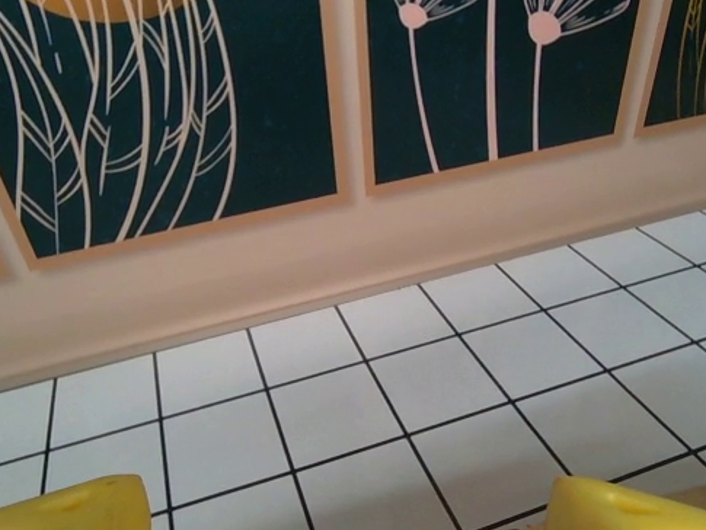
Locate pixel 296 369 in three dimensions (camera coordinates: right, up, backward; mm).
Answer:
(-56, -102, -557)

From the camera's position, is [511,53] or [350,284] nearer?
[511,53]

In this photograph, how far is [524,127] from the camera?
659 mm

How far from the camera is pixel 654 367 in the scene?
0.53m

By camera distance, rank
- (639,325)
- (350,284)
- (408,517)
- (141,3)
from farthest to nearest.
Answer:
(350,284), (639,325), (141,3), (408,517)

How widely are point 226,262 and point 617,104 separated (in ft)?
1.60

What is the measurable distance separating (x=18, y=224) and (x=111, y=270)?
94 millimetres

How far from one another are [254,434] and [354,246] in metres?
0.25

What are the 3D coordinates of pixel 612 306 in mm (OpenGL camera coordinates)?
(271, -44, -606)

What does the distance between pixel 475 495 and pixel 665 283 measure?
1.176ft

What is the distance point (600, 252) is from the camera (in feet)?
2.27

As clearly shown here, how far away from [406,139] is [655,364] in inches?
12.90

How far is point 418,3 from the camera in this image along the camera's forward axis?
1.810 feet

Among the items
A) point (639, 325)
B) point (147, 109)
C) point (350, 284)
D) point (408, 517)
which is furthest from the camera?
point (350, 284)

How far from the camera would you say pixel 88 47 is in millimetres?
478

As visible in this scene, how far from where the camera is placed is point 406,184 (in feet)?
2.11

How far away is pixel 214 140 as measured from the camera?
21.67 inches

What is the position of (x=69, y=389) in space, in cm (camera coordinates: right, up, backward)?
(-28.1, -12.3, -55.3)

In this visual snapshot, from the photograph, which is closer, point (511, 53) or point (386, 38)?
point (386, 38)

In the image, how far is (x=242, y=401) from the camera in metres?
0.53

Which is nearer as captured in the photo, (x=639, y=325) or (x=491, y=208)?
(x=639, y=325)

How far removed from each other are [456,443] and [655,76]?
500 mm

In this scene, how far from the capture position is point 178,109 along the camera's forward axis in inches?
20.74
